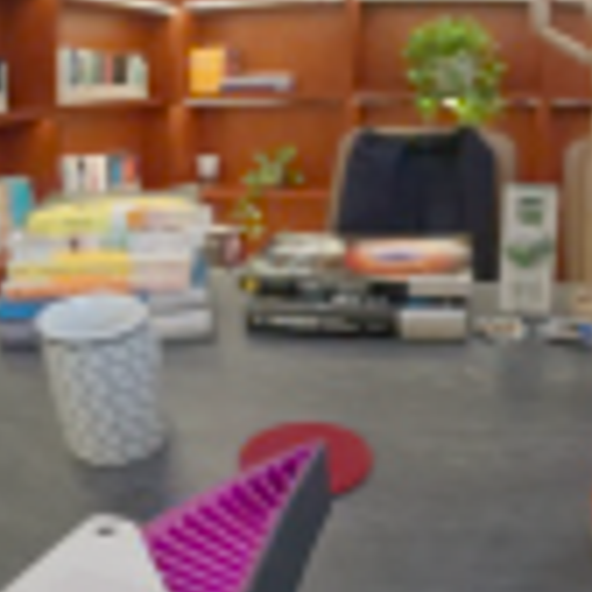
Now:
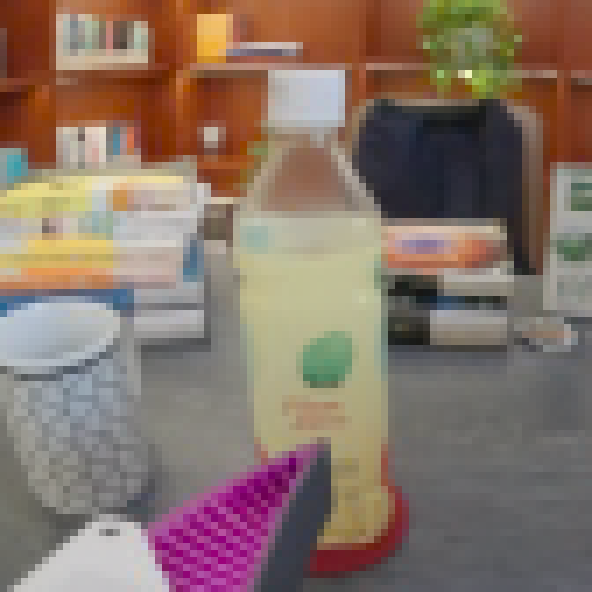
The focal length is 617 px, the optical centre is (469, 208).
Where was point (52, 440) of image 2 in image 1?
[93, 399]
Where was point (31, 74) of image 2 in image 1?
[35, 106]
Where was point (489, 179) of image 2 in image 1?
[466, 199]
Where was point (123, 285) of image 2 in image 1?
[140, 291]
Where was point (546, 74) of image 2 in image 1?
[528, 101]
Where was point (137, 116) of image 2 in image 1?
[135, 146]
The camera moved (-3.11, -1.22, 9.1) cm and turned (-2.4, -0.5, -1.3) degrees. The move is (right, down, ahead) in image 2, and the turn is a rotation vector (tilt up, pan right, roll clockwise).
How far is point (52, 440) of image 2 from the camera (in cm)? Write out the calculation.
Same point in image 1: (93, 399)
Lens distortion: too large to triangulate
Estimated depth ≈ 22.6 cm
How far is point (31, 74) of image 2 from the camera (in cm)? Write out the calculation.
Same point in image 1: (35, 106)
Lens distortion: too large to triangulate
Estimated depth ≈ 151.4 cm
